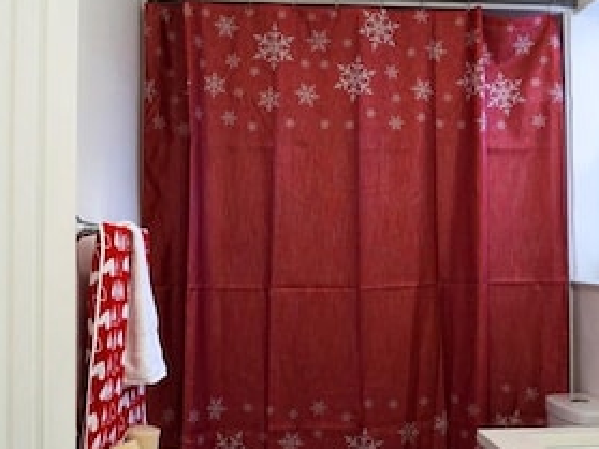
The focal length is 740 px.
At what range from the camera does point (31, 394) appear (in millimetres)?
763

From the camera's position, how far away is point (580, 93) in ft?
8.53

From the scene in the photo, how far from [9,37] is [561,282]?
222 centimetres

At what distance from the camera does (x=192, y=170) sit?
8.23 ft

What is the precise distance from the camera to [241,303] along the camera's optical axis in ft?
8.25

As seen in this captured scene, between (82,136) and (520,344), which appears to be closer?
(82,136)

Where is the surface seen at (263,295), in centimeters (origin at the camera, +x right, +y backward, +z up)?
(-12, -253, -24)

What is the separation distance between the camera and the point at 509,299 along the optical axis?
254 centimetres

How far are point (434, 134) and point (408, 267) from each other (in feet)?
1.56

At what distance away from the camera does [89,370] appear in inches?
61.5

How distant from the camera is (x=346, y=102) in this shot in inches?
101

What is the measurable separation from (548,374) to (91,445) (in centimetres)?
164

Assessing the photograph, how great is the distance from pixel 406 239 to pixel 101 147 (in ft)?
3.56

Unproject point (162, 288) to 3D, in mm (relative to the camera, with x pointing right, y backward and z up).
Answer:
(-454, -2530, -216)

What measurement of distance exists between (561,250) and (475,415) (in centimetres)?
65

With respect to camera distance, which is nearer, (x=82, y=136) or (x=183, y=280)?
(x=82, y=136)

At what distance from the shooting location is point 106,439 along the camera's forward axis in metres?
1.60

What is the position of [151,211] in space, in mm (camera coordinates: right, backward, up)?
(-491, -2541, 43)

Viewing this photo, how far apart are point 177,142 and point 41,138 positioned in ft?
5.86

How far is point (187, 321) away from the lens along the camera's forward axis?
8.11 ft
